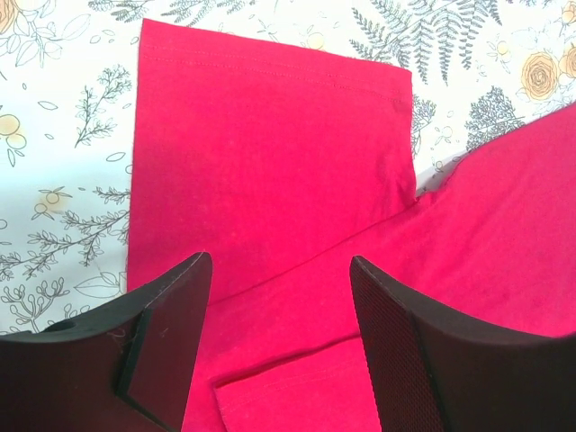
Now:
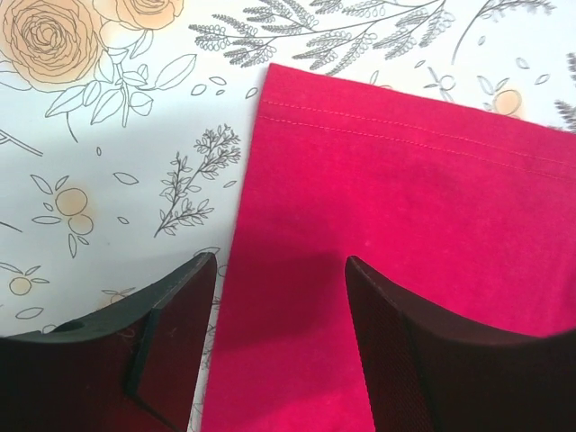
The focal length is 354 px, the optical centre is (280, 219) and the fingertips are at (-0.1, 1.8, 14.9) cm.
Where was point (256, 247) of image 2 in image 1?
[152, 151]
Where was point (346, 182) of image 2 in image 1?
[209, 100]
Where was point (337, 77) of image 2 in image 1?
[194, 27]
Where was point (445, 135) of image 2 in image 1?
[274, 63]
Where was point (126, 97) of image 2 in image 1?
[41, 46]
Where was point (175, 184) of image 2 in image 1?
[85, 108]
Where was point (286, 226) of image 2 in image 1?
[172, 133]
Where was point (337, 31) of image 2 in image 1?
out of view
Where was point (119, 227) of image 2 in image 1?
[46, 141]
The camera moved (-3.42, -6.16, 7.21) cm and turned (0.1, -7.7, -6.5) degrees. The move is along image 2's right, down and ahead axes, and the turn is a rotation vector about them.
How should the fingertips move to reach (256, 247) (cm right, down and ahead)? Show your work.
Same point in image 1: (152, 151)
Lens distortion: small
With the camera's turn undone = (152, 151) rotated by (-0.1, 7.7, 6.5) degrees = (212, 143)
Shift in y = 143 − 247 = -104 px
Pixels from centre = 143 − 219 = -76 px
Depth = (focal length × move down − pixels from centre × move ahead) / shift = (354 × (-6.16) − (-76) × 7.21) / (-104) = (-2180.64 − (-547.96)) / (-104) = -1632.68 / (-104) = 15.7 cm
Right of the camera = (x − centre x) × depth / focal length = (256 − 280) × 15.7 / 354 = -1.1 cm
Down from the camera = (y − centre y) × depth / focal length = (247 − 219) × 15.7 / 354 = 1.2 cm
From the fingertips = (right, down, depth) − fingertips = (-1.1, 1.2, 15.7) − (-0.1, 1.8, 14.9) = (-1.0, -0.6, 0.8) cm
Between the fingers? maybe
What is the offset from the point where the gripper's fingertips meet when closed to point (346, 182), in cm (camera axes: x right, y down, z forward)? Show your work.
Same point in image 1: (209, 100)
Lens distortion: small
With the camera's turn undone = (209, 100) rotated by (-0.1, 7.7, 6.5) degrees = (271, 98)
Shift in y = 98 − 182 = -84 px
Pixels from centre = 98 − 219 = -121 px
Depth = (focal length × move down − pixels from centre × move ahead) / shift = (354 × (-6.16) − (-121) × 7.21) / (-84) = (-2180.64 − (-872.41)) / (-84) = -1308.23 / (-84) = 15.6 cm
Right of the camera = (x − centre x) × depth / focal length = (346 − 280) × 15.6 / 354 = 2.9 cm
Down from the camera = (y − centre y) × depth / focal length = (182 − 219) × 15.6 / 354 = -1.6 cm
From the fingertips = (right, down, depth) − fingertips = (2.9, -1.6, 15.6) − (-0.1, 1.8, 14.9) = (3.0, -3.4, 0.7) cm
Between the fingers? no
